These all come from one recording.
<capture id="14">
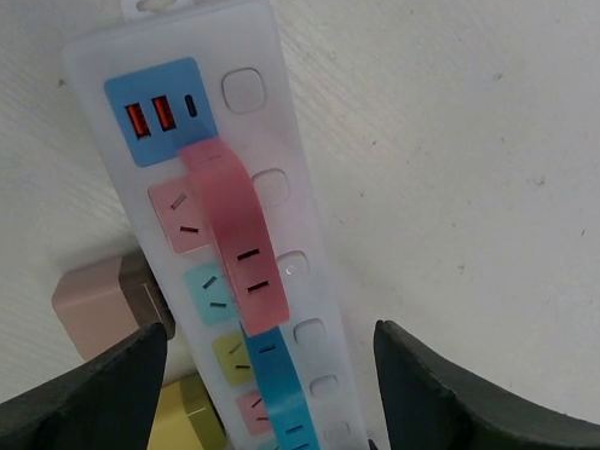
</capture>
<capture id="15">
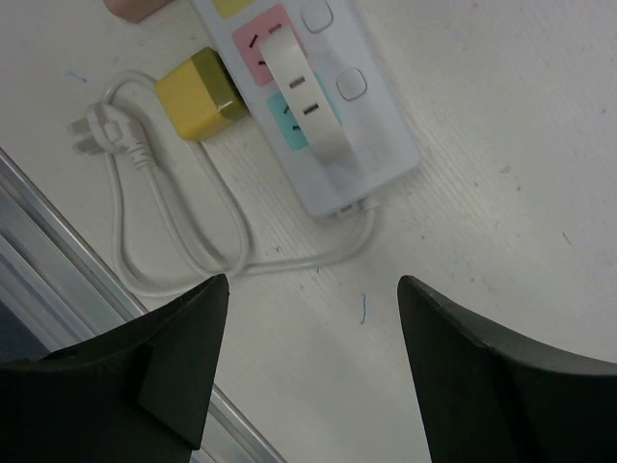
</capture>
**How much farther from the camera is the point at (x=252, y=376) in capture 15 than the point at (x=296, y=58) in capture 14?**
9.0 cm.

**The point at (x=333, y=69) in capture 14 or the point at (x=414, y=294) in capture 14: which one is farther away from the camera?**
The point at (x=414, y=294) in capture 14.

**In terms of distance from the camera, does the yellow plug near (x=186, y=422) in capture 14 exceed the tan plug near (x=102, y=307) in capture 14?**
Yes.

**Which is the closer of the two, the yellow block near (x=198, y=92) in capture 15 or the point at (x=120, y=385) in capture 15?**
The point at (x=120, y=385) in capture 15.

